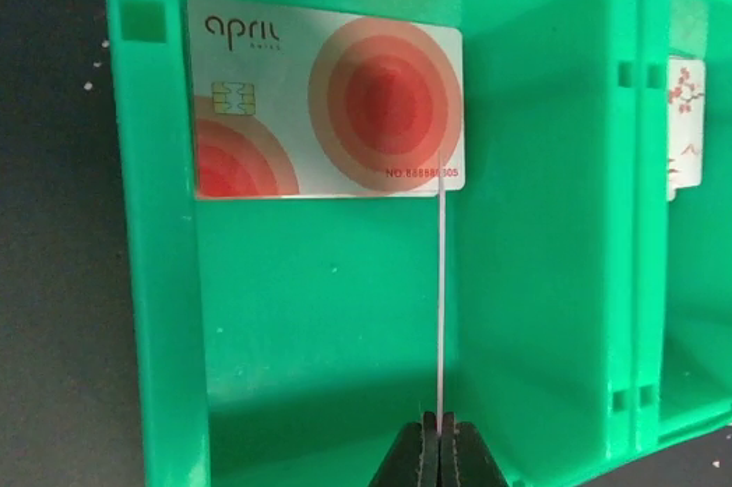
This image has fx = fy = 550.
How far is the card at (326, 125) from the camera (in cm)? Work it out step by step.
Real size ≈ 5.4 cm
Edges: (326, 11), (326, 196)
Size in the image = 196 - 11 = 185 px
Depth = focal length * real size / size in the image = 550 * 5.4 / 185 = 16.1 cm
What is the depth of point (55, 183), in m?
0.15
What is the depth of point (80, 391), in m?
0.16
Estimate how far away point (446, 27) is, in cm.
17.9
